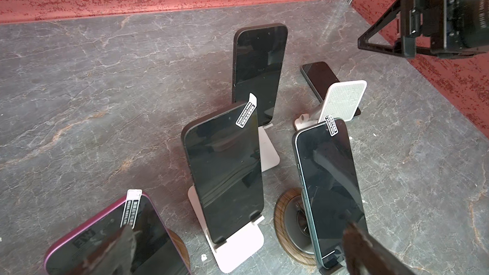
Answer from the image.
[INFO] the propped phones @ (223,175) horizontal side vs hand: left
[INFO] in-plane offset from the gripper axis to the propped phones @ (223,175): 1cm to the left / 5cm down
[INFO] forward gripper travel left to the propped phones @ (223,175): 9cm
